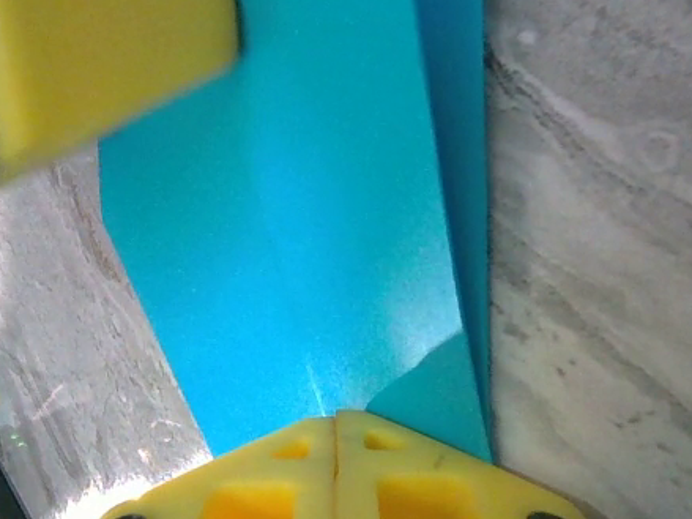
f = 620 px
How far into the scene is the surface at (x=560, y=309), counting from the camera (mm)? Leave out the unit. -> 67
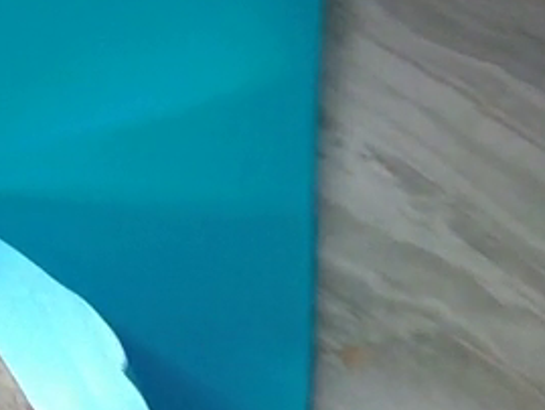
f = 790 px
How far into the scene is the surface at (x=262, y=159), counting from the camera (mm)? Leave out the unit. -> 141
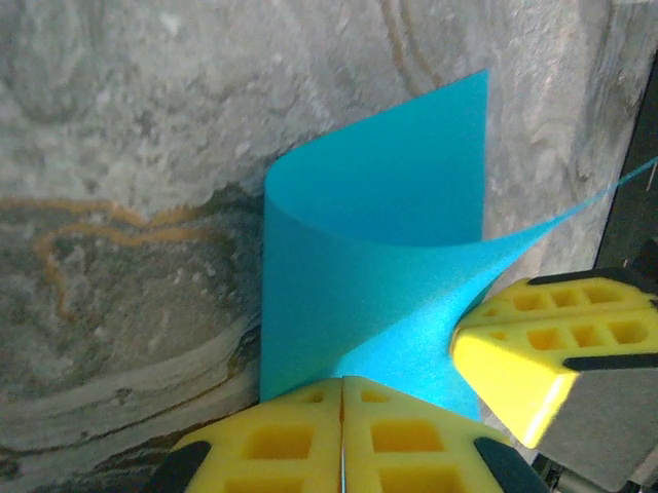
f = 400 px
How far into the scene is the surface at (x=247, y=244), counting from the camera (mm)? Leave out the unit. -> 69
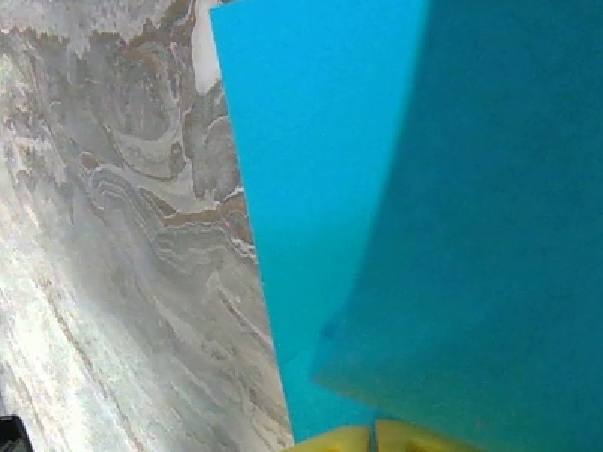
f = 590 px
How far into the scene is the surface at (x=525, y=147), counting from the camera (mm)? Leave out the unit. -> 62
